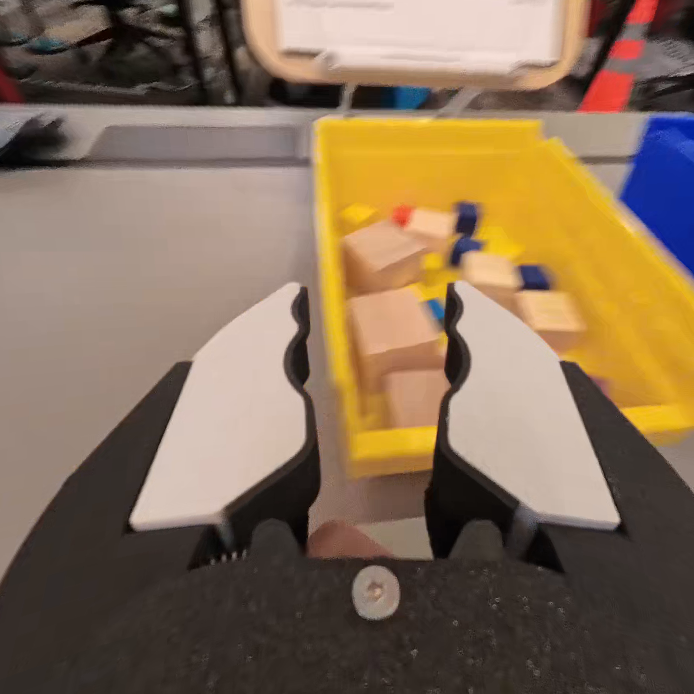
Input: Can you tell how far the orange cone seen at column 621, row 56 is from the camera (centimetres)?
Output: Approx. 144.9 cm
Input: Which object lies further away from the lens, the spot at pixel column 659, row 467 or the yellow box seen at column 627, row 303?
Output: The yellow box seen at column 627, row 303
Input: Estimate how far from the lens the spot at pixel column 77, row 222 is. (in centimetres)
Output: Approx. 41.6 cm
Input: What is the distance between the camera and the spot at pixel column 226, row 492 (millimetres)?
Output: Approx. 69 mm
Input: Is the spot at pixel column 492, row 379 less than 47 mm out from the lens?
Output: No
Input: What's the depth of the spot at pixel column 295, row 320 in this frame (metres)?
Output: Approx. 0.107 m
